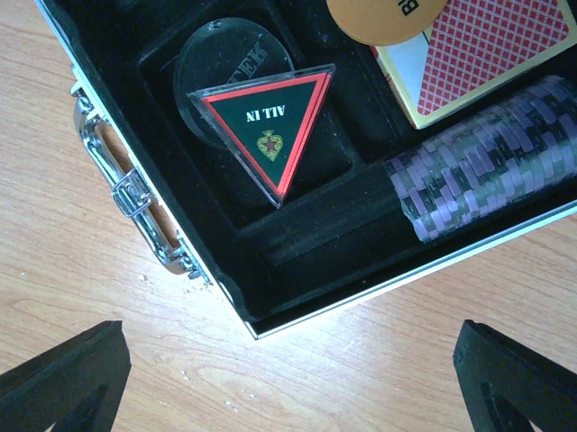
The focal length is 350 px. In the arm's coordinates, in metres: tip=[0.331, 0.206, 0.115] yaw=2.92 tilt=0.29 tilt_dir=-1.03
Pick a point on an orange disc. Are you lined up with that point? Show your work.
Orange disc: pixel (383, 18)
Where the gripper would land: (331, 237)
Error right in the image ≈ 0.020 m
Error up in the image ≈ 0.098 m
Image right, in the arm's axes = (cos(yaw), sin(yaw)) = (cos(2.92), sin(2.92)) = (-0.976, 0.220)
Image up, in the arm's axes = (-sin(yaw), cos(yaw)) = (-0.220, -0.976)
Move = error right × image right + error up × image up = 0.020 × (-0.976, 0.220) + 0.098 × (-0.220, -0.976) = (-0.041, -0.091) m
New position = tip + move = (0.331, 0.206) + (-0.041, -0.091) = (0.290, 0.115) m
Distance to move = √((-0.041)² + (-0.091)²) = 0.100 m
Lined up (within 0.02 m)? 0.100 ≥ 0.02, so no
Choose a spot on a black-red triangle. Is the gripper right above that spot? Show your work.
Black-red triangle: pixel (270, 126)
Where the gripper would land: (331, 237)
Error right in the image ≈ -0.029 m
Error up in the image ≈ 0.056 m
Image right, in the arm's axes = (cos(yaw), sin(yaw)) = (cos(2.92), sin(2.92)) = (-0.976, 0.220)
Image up, in the arm's axes = (-sin(yaw), cos(yaw)) = (-0.220, -0.976)
Move = error right × image right + error up × image up = -0.029 × (-0.976, 0.220) + 0.056 × (-0.220, -0.976) = (0.016, -0.061) m
New position = tip + move = (0.331, 0.206) + (0.016, -0.061) = (0.347, 0.145) m
Distance to move = √(0.016² + (-0.061)²) = 0.063 m
Lined up (within 0.02 m)? 0.063 ≥ 0.02, so no
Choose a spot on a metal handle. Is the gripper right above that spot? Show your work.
Metal handle: pixel (126, 193)
Where the gripper would land: (331, 237)
Error right in the image ≈ -0.116 m
Error up in the image ≈ 0.019 m
Image right, in the arm's axes = (cos(yaw), sin(yaw)) = (cos(2.92), sin(2.92)) = (-0.976, 0.220)
Image up, in the arm's axes = (-sin(yaw), cos(yaw)) = (-0.220, -0.976)
Move = error right × image right + error up × image up = -0.116 × (-0.976, 0.220) + 0.019 × (-0.220, -0.976) = (0.109, -0.044) m
New position = tip + move = (0.331, 0.206) + (0.109, -0.044) = (0.440, 0.162) m
Distance to move = √(0.109² + (-0.044)²) = 0.118 m
Lined up (within 0.02 m)? 0.118 ≥ 0.02, so no
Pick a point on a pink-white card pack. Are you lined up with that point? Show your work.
Pink-white card pack: pixel (487, 54)
Where the gripper would land: (331, 237)
Error right in the image ≈ 0.060 m
Error up in the image ≈ 0.084 m
Image right, in the arm's axes = (cos(yaw), sin(yaw)) = (cos(2.92), sin(2.92)) = (-0.976, 0.220)
Image up, in the arm's axes = (-sin(yaw), cos(yaw)) = (-0.220, -0.976)
Move = error right × image right + error up × image up = 0.060 × (-0.976, 0.220) + 0.084 × (-0.220, -0.976) = (-0.077, -0.069) m
New position = tip + move = (0.331, 0.206) + (-0.077, -0.069) = (0.254, 0.137) m
Distance to move = √((-0.077)² + (-0.069)²) = 0.103 m
Lined up (within 0.02 m)? 0.103 ≥ 0.02, so no
